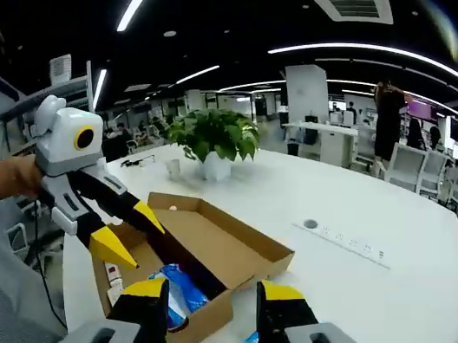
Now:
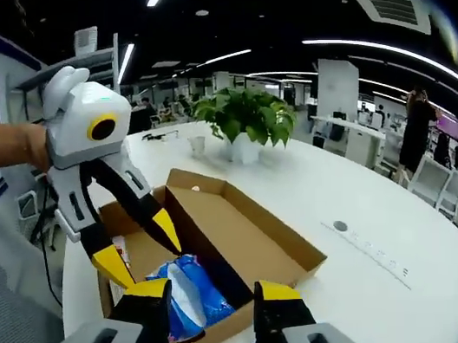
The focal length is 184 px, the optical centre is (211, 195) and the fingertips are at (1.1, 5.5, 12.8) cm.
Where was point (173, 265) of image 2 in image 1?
[159, 274]
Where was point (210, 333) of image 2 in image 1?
[192, 320]
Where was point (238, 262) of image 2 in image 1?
[214, 265]
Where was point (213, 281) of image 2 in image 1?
[194, 282]
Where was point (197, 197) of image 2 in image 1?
[175, 216]
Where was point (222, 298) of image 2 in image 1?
[203, 295]
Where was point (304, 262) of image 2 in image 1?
[273, 258]
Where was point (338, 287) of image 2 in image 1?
[312, 276]
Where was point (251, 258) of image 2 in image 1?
[226, 261]
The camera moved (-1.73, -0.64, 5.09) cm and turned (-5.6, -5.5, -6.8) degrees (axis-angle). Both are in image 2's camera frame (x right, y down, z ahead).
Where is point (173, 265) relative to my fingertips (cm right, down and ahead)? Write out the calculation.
Match in image 1: (159, 274)
Lens distortion: too large to triangulate
Estimated depth ≈ 23.5 cm
Right of the camera ≈ -5.2 cm
Down from the camera ≈ 9.6 cm
Offset = (right, down, depth) − fingertips = (-5.2, 9.6, 23.5) − (1.1, 5.5, 12.8) = (-6.3, 4.1, 10.7) cm
Between the fingers? no
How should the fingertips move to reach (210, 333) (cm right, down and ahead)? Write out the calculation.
Match in image 1: (192, 320)
Lens distortion: too large to triangulate
Estimated depth ≈ 13.6 cm
Right of the camera ≈ -0.1 cm
Down from the camera ≈ 12.8 cm
Offset = (right, down, depth) − fingertips = (-0.1, 12.8, 13.6) − (1.1, 5.5, 12.8) = (-1.2, 7.3, 0.8) cm
Between the fingers? no
